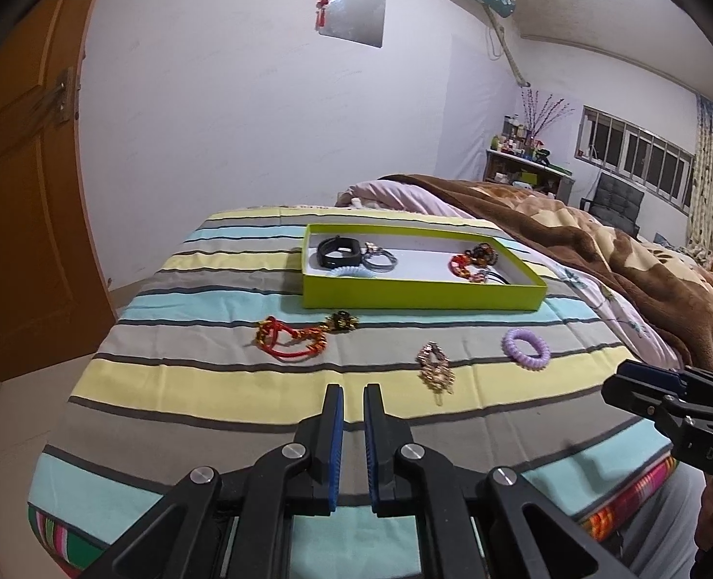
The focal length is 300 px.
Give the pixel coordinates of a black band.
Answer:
(338, 252)

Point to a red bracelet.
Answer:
(290,340)

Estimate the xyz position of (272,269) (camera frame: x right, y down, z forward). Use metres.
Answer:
(-0.098, -0.024, 0.338)

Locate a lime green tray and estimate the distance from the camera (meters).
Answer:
(422, 294), 0.282 meters

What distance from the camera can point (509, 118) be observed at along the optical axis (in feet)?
7.185

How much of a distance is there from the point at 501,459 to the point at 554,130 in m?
2.967

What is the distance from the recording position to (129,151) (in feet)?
2.794

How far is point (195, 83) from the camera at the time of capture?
0.880 metres

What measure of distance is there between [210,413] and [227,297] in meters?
0.139

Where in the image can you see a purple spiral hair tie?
[526,347]

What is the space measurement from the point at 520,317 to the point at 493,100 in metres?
2.541

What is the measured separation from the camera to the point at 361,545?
0.106m

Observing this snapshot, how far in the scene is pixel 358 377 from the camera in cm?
21.1

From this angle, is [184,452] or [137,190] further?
[137,190]

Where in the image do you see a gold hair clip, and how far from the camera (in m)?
[434, 372], 0.219 m

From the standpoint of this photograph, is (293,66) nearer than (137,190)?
No

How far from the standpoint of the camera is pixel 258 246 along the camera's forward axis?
0.390 metres

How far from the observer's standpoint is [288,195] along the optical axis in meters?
1.414

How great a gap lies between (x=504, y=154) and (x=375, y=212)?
2263mm

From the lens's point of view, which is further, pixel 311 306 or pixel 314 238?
pixel 314 238

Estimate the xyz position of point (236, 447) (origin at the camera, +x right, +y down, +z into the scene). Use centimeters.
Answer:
(-7.1, 9.2, 14.8)

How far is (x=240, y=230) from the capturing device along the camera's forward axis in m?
0.442
